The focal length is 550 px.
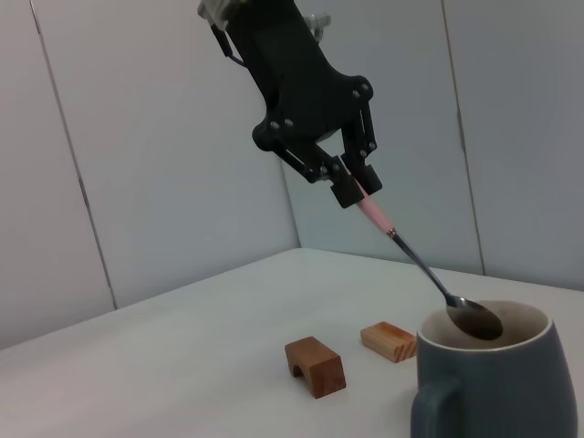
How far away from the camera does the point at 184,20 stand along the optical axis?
35.75 inches

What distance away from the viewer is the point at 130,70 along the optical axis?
87.0 cm

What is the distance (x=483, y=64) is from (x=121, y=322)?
0.578 m

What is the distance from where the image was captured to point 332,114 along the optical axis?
13.87 inches

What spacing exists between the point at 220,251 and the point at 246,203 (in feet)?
0.320

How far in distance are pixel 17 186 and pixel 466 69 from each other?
633 millimetres

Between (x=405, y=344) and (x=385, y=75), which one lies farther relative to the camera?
(x=385, y=75)

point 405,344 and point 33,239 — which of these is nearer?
point 405,344

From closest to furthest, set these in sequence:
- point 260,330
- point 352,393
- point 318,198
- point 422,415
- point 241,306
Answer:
point 422,415, point 352,393, point 260,330, point 241,306, point 318,198

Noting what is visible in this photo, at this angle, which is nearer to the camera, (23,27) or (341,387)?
(341,387)

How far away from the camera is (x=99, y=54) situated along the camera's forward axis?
0.847 metres

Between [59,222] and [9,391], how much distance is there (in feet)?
0.950

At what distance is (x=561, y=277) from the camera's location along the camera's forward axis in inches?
23.39

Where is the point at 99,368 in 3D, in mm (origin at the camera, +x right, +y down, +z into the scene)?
(-224, 168, 631)

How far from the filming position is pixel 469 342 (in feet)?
1.222

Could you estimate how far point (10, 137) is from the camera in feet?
2.619

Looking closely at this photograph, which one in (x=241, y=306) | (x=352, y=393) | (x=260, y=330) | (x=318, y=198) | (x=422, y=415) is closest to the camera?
(x=422, y=415)

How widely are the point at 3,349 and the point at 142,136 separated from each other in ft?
1.212

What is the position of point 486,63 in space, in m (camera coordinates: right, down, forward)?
(0.200, -0.167, 0.592)

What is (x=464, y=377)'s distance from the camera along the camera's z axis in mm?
306

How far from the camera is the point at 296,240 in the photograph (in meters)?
1.029

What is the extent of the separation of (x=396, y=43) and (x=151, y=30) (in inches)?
16.24

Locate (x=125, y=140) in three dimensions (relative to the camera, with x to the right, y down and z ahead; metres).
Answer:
(-0.271, -0.126, 0.873)
